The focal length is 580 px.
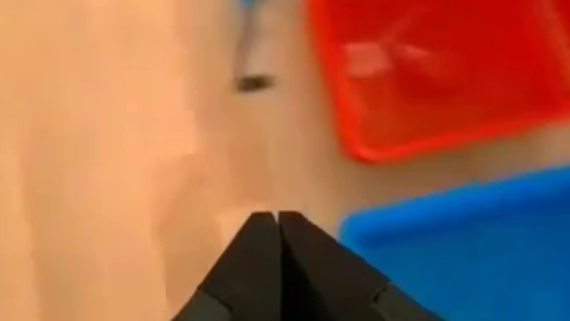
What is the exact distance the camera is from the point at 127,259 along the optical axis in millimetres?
419

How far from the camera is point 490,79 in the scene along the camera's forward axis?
0.31 meters

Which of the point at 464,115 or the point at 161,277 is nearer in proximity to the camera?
the point at 464,115

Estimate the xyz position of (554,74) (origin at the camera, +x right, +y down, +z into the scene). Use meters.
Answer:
(0.139, -0.045, 0.315)

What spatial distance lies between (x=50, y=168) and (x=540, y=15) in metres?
0.34

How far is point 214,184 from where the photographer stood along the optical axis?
1.448 ft

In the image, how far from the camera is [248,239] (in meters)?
0.09

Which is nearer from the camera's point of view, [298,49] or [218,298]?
[218,298]

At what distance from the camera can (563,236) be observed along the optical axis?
298 mm

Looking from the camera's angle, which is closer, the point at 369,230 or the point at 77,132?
the point at 369,230

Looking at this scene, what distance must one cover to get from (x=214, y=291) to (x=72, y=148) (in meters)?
0.39

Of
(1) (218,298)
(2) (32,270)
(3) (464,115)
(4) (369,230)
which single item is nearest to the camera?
(1) (218,298)

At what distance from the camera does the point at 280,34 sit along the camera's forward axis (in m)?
0.48

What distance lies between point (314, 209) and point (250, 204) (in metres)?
0.05

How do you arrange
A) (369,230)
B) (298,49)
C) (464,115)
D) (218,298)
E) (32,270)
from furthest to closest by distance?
1. (298,49)
2. (32,270)
3. (464,115)
4. (369,230)
5. (218,298)

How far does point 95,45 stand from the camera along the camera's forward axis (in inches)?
17.86

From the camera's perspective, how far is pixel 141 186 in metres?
0.43

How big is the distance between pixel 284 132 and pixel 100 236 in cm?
16.2

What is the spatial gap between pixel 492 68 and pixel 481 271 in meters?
0.11

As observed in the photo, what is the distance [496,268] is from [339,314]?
243 mm

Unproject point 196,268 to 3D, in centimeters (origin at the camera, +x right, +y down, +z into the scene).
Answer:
(-6.7, 8.0, 42.5)

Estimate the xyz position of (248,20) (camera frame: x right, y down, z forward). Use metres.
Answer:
(-0.032, -0.116, 0.475)

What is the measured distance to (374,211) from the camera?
9.34 inches
